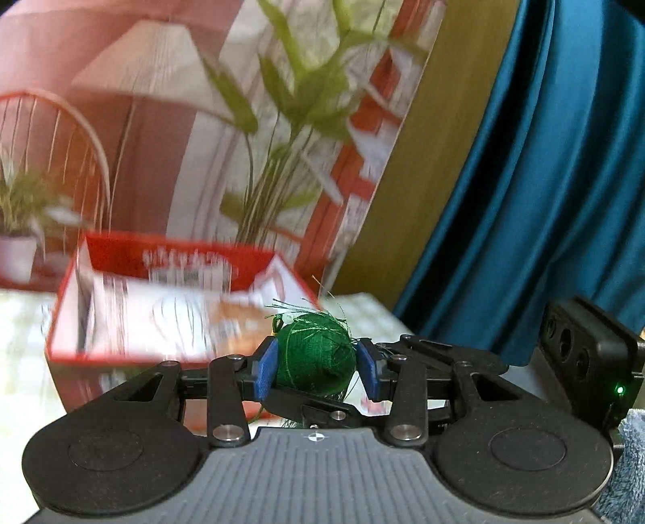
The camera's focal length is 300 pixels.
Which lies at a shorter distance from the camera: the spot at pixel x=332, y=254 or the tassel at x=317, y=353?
The tassel at x=317, y=353.
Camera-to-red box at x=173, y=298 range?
28.8 cm.
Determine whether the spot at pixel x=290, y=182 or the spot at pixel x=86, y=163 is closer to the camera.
The spot at pixel x=86, y=163.
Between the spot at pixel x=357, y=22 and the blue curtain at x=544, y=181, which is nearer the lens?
The spot at pixel x=357, y=22.
